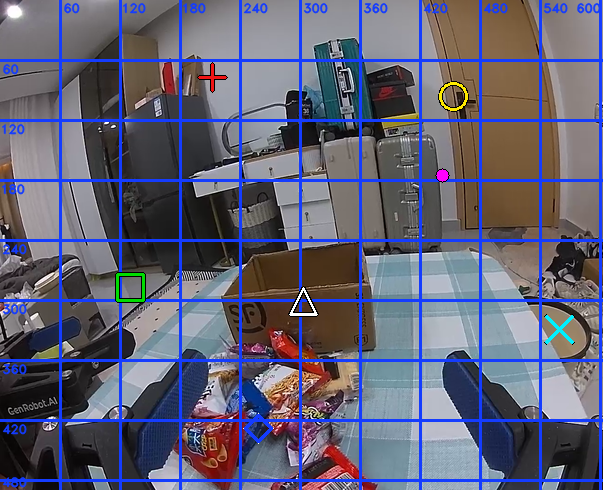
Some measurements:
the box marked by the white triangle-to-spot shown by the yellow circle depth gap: 132.6 centimetres.
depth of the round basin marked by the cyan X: 44.8 centimetres.
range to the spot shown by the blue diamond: 24.0 centimetres.
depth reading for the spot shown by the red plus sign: 216.9 centimetres.
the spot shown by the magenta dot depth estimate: 191.4 centimetres.
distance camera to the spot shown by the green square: 233.4 centimetres.
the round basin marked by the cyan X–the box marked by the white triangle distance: 62.6 centimetres.
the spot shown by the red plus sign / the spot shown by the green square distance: 205.7 centimetres.
